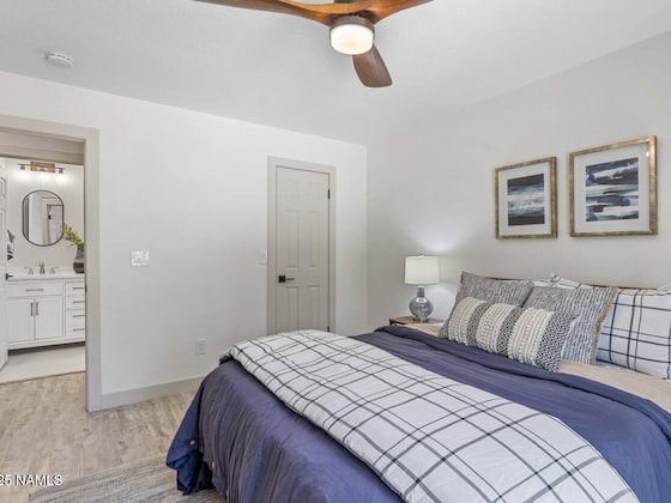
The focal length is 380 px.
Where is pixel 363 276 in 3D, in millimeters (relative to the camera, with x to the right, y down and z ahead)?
(327, 281, 4299)

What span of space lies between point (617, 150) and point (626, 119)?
0.18 meters

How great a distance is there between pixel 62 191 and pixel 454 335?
5408mm

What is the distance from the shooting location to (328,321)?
4.07 m

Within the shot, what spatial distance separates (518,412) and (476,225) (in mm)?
2152

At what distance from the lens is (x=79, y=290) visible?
4.83 meters

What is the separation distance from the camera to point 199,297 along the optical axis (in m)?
3.32

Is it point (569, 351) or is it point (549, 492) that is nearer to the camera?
point (549, 492)

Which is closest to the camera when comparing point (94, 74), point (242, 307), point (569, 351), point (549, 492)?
point (549, 492)

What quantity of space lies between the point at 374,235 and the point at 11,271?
4.45 metres

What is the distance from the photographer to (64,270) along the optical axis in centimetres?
511

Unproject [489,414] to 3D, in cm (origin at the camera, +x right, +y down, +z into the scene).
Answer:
(46, 48, 110)

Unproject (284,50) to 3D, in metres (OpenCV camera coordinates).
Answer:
(-0.30, -1.20, 2.27)

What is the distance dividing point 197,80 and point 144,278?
5.15 feet

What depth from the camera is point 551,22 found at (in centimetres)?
193

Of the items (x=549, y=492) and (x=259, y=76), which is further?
(x=259, y=76)

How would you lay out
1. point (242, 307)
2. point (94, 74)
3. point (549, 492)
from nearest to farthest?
point (549, 492)
point (94, 74)
point (242, 307)

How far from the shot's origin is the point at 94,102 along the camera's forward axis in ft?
9.50

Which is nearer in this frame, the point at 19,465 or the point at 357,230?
the point at 19,465

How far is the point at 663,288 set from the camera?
174 cm

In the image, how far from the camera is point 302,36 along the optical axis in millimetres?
2117

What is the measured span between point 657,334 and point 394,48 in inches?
78.7

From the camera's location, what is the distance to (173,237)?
10.5 feet
